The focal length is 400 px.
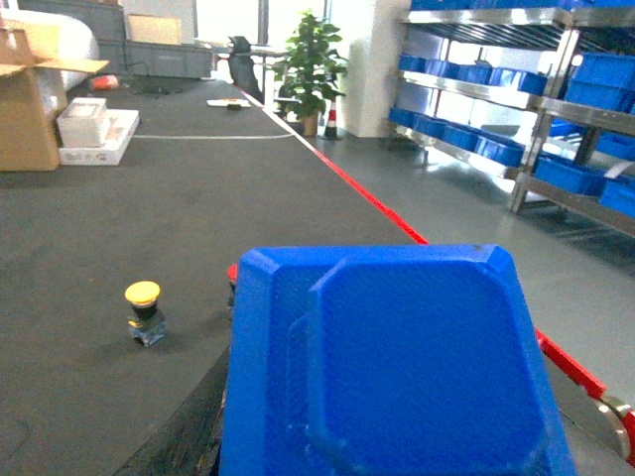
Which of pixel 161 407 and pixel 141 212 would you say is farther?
pixel 141 212

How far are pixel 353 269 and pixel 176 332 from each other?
0.53m

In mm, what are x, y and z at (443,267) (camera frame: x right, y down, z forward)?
(18, 3, 62)

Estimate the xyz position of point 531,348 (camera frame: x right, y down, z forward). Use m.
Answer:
(0.031, 0.015, 0.061)

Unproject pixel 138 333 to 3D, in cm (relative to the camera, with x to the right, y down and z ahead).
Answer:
(-24.0, 11.0, 50.7)

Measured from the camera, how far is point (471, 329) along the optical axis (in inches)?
2.41

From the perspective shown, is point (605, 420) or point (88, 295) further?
point (88, 295)

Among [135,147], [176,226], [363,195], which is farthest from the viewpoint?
[135,147]

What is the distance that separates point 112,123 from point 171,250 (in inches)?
32.66

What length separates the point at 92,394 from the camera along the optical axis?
0.44 meters

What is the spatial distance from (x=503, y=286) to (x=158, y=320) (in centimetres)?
51.8

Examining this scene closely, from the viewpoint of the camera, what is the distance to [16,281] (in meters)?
0.61

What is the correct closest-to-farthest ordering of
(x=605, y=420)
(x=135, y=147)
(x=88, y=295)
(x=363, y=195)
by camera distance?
(x=605, y=420) < (x=88, y=295) < (x=363, y=195) < (x=135, y=147)

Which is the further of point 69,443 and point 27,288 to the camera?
point 27,288

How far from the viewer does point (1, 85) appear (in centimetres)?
90.7

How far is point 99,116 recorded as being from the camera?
1.13m

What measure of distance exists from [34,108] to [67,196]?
24.6 centimetres

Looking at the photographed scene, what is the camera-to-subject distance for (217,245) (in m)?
0.77

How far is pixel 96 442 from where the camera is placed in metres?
0.39

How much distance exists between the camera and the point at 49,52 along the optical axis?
1.14 m

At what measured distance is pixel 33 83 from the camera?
0.93 m

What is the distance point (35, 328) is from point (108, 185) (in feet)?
1.79

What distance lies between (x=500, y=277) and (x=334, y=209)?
0.93m
